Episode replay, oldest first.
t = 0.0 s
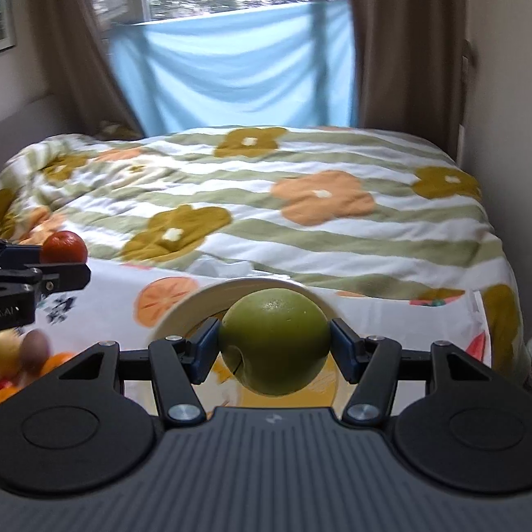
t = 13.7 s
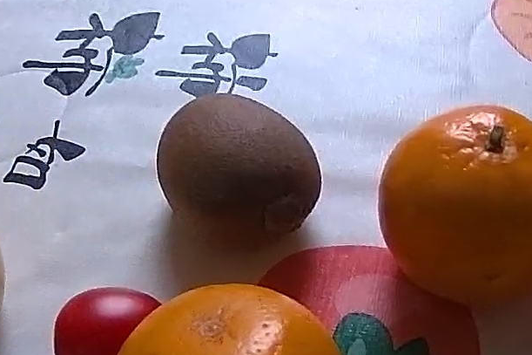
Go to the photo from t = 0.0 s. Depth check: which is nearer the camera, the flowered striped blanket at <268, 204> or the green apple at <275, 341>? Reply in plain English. Of the flowered striped blanket at <268, 204> and the green apple at <275, 341>, the camera is closer to the green apple.
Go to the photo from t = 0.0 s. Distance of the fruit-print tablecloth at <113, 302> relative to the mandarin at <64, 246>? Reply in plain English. The actual distance between the mandarin at <64, 246> and the fruit-print tablecloth at <113, 302> is close to 21.3 centimeters.
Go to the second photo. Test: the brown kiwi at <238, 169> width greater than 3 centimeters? Yes
